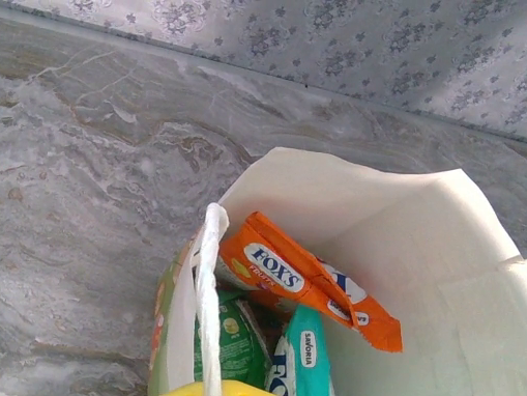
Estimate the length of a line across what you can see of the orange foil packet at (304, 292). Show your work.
Real size: about 12.3 cm
Endpoints: (230, 237), (382, 350)
Size in the image = sqrt((382 - 230)^2 + (350 - 237)^2) = 189 px
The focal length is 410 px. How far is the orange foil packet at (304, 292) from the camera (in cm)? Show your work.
Distance from the camera = focal length * real size / size in the image = 410 * 12.3 / 189 = 26.7 cm
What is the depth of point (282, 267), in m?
0.251
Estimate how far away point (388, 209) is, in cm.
24.4
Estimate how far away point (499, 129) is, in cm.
69.4
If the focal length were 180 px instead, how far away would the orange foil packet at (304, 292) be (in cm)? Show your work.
Distance from the camera = focal length * real size / size in the image = 180 * 12.3 / 189 = 11.7 cm
